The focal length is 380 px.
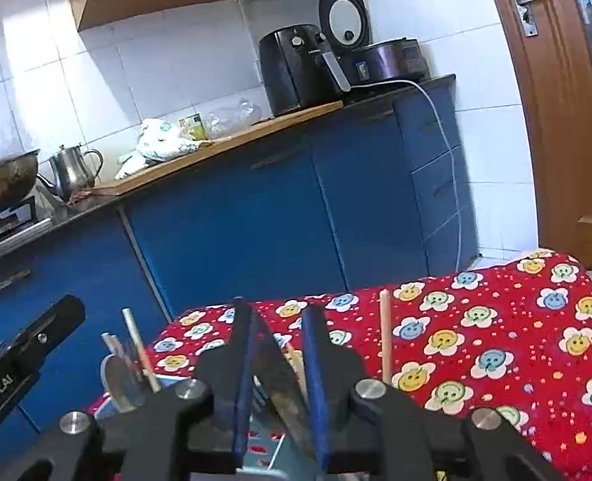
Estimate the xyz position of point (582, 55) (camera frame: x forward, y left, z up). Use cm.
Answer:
(85.0, -91.9, 56.1)

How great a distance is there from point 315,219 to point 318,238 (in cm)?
4.9

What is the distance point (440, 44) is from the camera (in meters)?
1.248

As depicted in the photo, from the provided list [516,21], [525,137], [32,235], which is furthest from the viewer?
[525,137]

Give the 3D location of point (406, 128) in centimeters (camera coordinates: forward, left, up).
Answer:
(114.6, -35.5, 35.1)

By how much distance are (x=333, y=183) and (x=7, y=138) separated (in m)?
0.971

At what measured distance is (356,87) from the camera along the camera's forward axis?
4.030 ft

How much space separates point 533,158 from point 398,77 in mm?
572

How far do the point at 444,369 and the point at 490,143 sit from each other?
4.104 ft

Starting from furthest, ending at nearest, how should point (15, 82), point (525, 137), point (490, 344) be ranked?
point (525, 137)
point (15, 82)
point (490, 344)

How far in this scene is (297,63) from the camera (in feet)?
3.593

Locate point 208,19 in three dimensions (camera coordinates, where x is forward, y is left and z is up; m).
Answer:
(1.210, 0.317, 0.809)

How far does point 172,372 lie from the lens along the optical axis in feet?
1.417

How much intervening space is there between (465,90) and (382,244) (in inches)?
27.80

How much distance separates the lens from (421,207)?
1.236 metres

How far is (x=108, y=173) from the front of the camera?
1082 mm

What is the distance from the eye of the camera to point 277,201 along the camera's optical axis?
87.7cm

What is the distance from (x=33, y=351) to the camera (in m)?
0.138

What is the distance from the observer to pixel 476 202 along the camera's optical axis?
1.462m

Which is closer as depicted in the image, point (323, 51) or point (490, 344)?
point (490, 344)

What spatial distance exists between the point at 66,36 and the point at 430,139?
4.159ft

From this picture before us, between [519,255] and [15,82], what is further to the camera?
[519,255]

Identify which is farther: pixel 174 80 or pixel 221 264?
pixel 174 80
